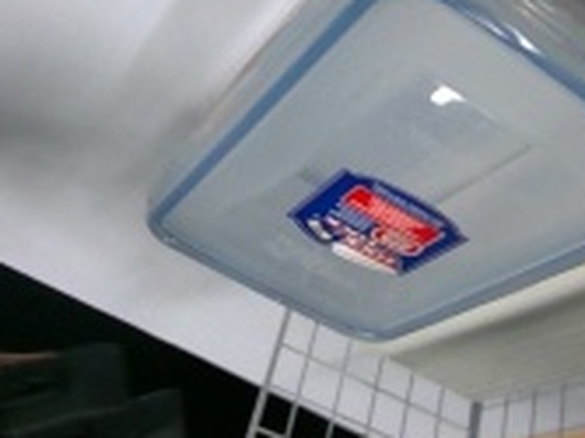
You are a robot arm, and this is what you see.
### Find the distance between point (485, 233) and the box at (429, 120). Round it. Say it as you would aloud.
Six centimetres.

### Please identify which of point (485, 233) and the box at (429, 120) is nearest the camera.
The box at (429, 120).

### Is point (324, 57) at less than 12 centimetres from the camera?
No.

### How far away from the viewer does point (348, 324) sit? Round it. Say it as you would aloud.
Thirty-five centimetres.

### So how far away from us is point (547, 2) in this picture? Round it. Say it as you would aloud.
Eighteen centimetres.

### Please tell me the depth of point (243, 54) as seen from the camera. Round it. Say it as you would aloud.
Thirty-two centimetres.

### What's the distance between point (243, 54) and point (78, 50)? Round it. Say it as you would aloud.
Eight centimetres.

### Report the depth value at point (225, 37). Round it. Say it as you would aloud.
Thirty-one centimetres.

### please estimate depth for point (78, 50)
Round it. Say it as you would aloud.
Thirty-five centimetres.

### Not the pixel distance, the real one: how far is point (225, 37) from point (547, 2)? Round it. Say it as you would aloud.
Sixteen centimetres.

